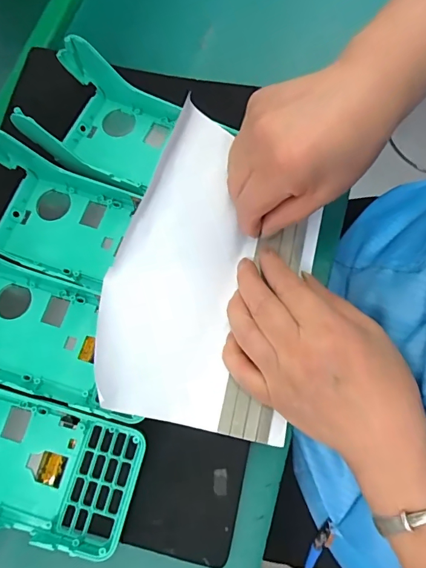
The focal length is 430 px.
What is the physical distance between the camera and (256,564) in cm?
25.6

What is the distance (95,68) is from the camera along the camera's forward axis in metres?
0.337

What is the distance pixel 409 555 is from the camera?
0.759ft

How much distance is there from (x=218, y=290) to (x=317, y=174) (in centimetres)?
10.2

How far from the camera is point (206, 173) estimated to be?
0.287 m

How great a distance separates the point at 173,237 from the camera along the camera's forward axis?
0.280 m

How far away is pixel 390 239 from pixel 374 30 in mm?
179

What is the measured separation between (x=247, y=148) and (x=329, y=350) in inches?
5.13

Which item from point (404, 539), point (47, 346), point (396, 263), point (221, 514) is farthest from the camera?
point (396, 263)

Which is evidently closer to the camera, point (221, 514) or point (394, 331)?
point (221, 514)

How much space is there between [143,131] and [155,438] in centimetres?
23.6

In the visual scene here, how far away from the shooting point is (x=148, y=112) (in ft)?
1.148

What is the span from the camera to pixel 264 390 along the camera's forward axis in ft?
0.860

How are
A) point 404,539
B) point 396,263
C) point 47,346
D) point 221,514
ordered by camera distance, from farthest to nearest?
1. point 396,263
2. point 47,346
3. point 221,514
4. point 404,539

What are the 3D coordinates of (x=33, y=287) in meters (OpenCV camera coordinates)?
(-0.131, 0.002, 0.311)

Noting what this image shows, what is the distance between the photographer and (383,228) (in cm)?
39.4

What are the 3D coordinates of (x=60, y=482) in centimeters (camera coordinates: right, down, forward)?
(-9.6, 12.4, 26.8)

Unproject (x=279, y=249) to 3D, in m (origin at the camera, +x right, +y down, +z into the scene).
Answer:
(0.048, -0.025, 0.308)

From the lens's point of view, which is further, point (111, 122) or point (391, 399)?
point (111, 122)

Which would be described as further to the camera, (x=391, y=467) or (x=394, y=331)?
(x=394, y=331)

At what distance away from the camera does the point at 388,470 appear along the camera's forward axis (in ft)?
0.780

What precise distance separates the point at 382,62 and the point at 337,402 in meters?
0.193

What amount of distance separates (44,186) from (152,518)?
0.252 metres
